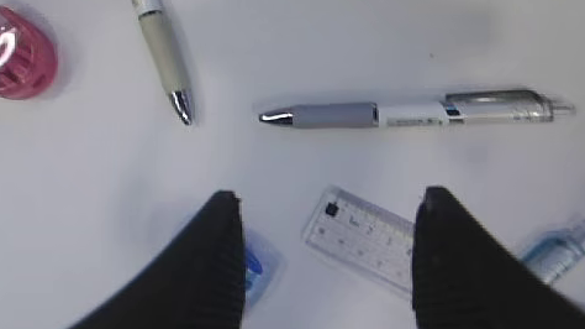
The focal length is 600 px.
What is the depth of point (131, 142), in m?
0.29
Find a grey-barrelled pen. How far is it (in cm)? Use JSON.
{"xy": [416, 111], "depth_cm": 28.4}
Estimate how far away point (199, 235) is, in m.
0.10
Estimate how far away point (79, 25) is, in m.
0.29
